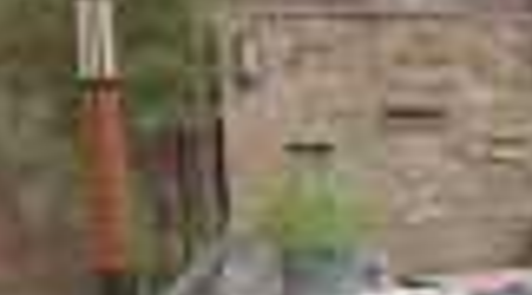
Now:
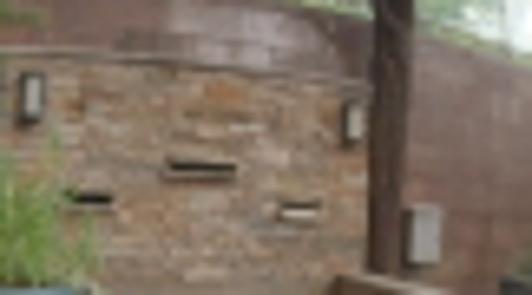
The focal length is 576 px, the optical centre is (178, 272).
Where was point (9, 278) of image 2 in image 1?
[317, 252]
